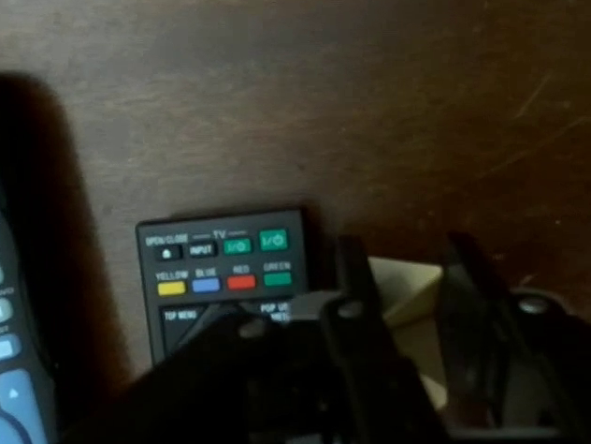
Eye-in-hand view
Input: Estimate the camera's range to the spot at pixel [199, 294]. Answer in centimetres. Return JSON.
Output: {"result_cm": 17.8}
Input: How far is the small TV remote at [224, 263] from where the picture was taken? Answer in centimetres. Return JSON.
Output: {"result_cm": 17.5}
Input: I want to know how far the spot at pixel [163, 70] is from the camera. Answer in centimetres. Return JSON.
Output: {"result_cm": 19.1}
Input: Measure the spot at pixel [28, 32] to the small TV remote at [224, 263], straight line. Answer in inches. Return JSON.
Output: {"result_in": 3.6}
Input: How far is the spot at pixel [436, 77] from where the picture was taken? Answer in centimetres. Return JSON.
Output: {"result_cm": 18.2}
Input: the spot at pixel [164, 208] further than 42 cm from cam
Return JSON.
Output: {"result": false}
